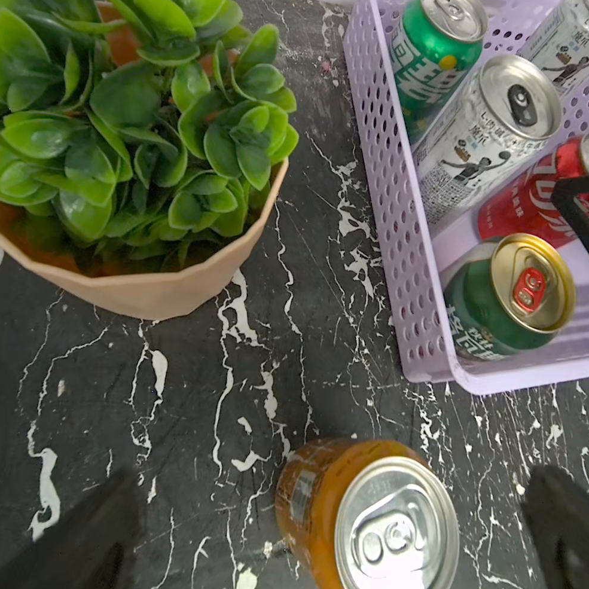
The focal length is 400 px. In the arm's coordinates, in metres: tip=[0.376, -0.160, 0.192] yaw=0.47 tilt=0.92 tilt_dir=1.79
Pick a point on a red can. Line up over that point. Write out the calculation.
Red can: at (536, 195)
Spot straight below the gripper: (252, 462)
Offset right in the picture: about 0.185 m
Offset up in the picture: about 0.168 m
Picture right, in the arm's axes = (cos(yaw), sin(yaw)) = (cos(0.47), sin(0.47)) = (0.892, 0.453)
Picture up, in the arm's axes = (-sin(yaw), cos(yaw)) = (-0.453, 0.892)
Move = offset right * picture right + offset up * picture up = 0.185 * (0.892, 0.453) + 0.168 * (-0.453, 0.892) = (0.089, 0.234) m
New position = tip + move = (0.376, -0.160) + (0.089, 0.234) = (0.465, 0.074) m
Distance to move = sqrt(0.089^2 + 0.234^2) = 0.250 m
Lined up already (within 0.02 m)? 0.250 >= 0.02, so no
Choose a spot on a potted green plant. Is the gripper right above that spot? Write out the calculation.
Potted green plant: at (115, 116)
Spot straight below the gripper: (252, 462)
Offset right in the picture: about -0.076 m
Offset up in the picture: about 0.113 m
Picture right, in the arm's axes = (cos(yaw), sin(yaw)) = (cos(0.47), sin(0.47)) = (0.892, 0.453)
Picture up, in the arm's axes = (-sin(yaw), cos(yaw)) = (-0.453, 0.892)
Move = offset right * picture right + offset up * picture up = -0.076 * (0.892, 0.453) + 0.113 * (-0.453, 0.892) = (-0.119, 0.066) m
New position = tip + move = (0.376, -0.160) + (-0.119, 0.066) = (0.257, -0.094) m
Distance to move = sqrt((-0.119)^2 + 0.066^2) = 0.136 m
Lined up (within 0.02 m)? 0.136 >= 0.02, so no
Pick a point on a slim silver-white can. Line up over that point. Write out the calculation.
Slim silver-white can: at (481, 139)
Spot straight below the gripper: (252, 462)
Offset right in the picture: about 0.098 m
Offset up in the picture: about 0.157 m
Picture right, in the arm's axes = (cos(yaw), sin(yaw)) = (cos(0.47), sin(0.47)) = (0.892, 0.453)
Picture up, in the arm's axes = (-sin(yaw), cos(yaw)) = (-0.453, 0.892)
Move = offset right * picture right + offset up * picture up = 0.098 * (0.892, 0.453) + 0.157 * (-0.453, 0.892) = (0.016, 0.184) m
New position = tip + move = (0.376, -0.160) + (0.016, 0.184) = (0.392, 0.024) m
Distance to move = sqrt(0.016^2 + 0.184^2) = 0.185 m
Lined up already (within 0.02 m)? 0.185 >= 0.02, so no
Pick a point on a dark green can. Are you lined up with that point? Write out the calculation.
Dark green can: at (499, 302)
Spot straight below the gripper: (252, 462)
Offset right in the picture: about 0.110 m
Offset up in the picture: about 0.074 m
Picture right, in the arm's axes = (cos(yaw), sin(yaw)) = (cos(0.47), sin(0.47)) = (0.892, 0.453)
Picture up, in the arm's axes = (-sin(yaw), cos(yaw)) = (-0.453, 0.892)
Move = offset right * picture right + offset up * picture up = 0.110 * (0.892, 0.453) + 0.074 * (-0.453, 0.892) = (0.065, 0.116) m
New position = tip + move = (0.376, -0.160) + (0.065, 0.116) = (0.441, -0.044) m
Distance to move = sqrt(0.065^2 + 0.116^2) = 0.133 m
Lined up (within 0.02 m)? 0.133 >= 0.02, so no
